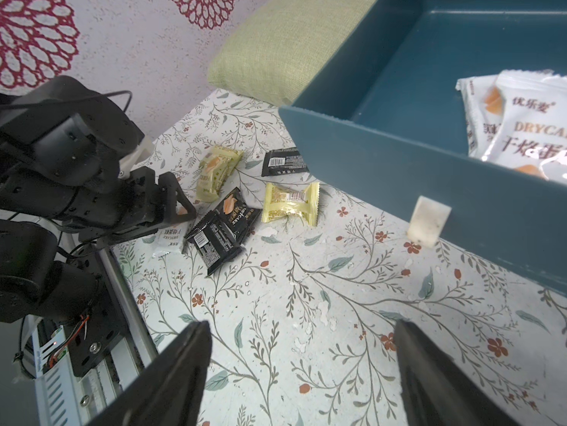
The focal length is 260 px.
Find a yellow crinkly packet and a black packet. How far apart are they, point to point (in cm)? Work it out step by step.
Yellow crinkly packet: pixel (285, 201), depth ~ 34.3 cm
Black packet: pixel (218, 248), depth ~ 35.0 cm
Difference in the image plane ~ 10.9 cm
Depth difference = 35.0 - 34.3 = 0.7 cm
Distance = sqrt(difference in the image plane**2 + depth difference**2) = sqrt(10.9**2 + 0.7**2) = 10.9 cm
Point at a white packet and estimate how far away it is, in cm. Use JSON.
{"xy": [565, 115], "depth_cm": 11.7}
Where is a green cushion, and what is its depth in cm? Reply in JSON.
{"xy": [274, 53], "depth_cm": 39.5}
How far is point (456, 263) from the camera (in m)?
0.268
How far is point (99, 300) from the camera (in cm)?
36.2
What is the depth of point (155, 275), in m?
0.374
